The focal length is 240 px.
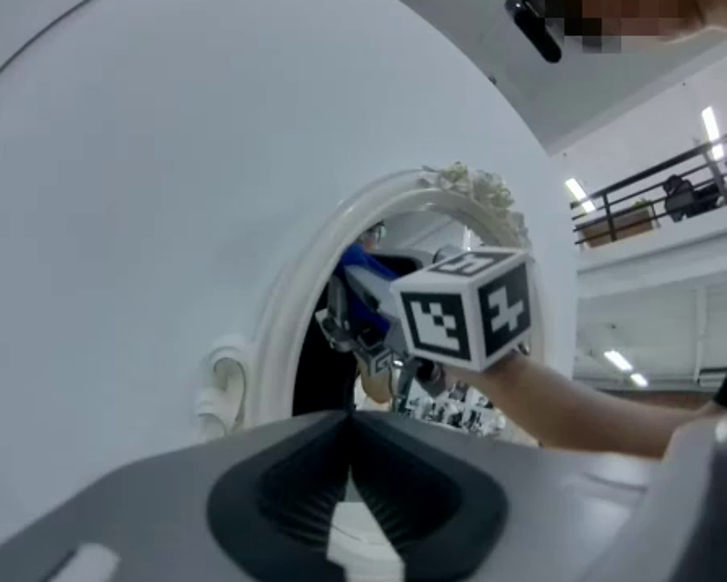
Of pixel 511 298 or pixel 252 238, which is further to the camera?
pixel 252 238

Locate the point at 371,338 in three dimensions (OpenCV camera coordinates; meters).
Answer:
(0.012, 0.067, 0.337)

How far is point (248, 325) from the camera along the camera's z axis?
24.8cm

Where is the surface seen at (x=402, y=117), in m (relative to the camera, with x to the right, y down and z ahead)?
(0.076, -0.320, 0.398)

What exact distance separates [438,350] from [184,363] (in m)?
0.25

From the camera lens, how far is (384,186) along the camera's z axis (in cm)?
33.3

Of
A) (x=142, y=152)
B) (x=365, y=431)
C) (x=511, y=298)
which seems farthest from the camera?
(x=142, y=152)

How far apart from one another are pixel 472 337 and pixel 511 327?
0.116 feet

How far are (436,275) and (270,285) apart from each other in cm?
18.2

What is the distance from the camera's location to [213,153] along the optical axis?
260mm

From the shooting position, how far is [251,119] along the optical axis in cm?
28.7

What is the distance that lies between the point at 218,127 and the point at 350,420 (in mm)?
385

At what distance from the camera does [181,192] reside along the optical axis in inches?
9.54

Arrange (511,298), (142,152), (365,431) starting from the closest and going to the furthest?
1. (365,431)
2. (511,298)
3. (142,152)

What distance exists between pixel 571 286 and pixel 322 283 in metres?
0.76

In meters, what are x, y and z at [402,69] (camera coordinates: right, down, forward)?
(0.099, -0.515, 0.453)

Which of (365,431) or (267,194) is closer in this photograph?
(365,431)

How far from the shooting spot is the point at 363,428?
0.09 m

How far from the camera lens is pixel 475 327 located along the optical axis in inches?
5.70

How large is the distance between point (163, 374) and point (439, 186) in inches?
18.17

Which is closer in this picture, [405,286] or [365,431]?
[365,431]

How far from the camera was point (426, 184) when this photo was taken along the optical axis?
36.4 cm

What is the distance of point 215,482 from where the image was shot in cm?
4.7
